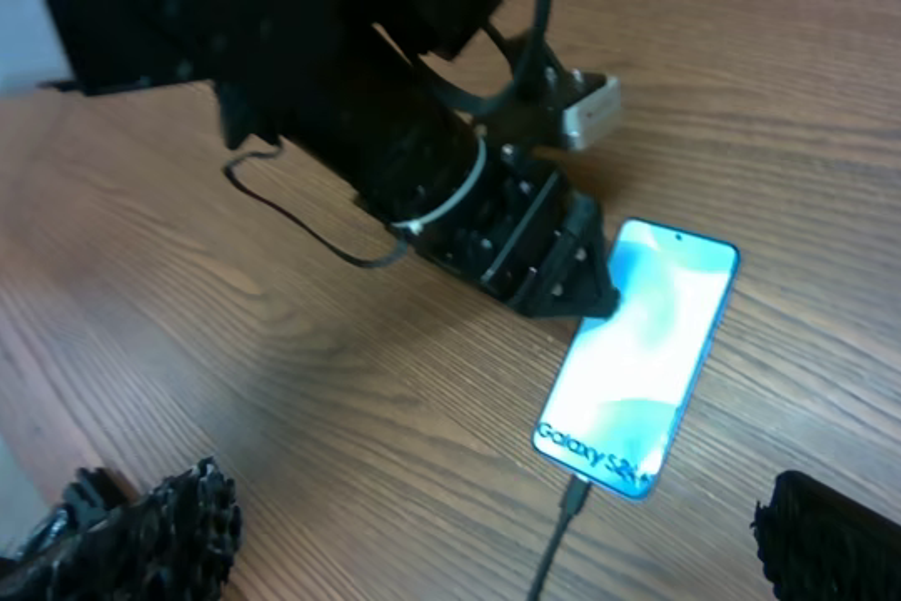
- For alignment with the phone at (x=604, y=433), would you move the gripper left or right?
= right
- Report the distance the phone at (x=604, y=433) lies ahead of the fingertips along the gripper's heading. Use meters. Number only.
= 0.185
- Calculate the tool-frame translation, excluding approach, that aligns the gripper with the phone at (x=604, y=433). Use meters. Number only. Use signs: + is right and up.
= (0.055, -0.133)
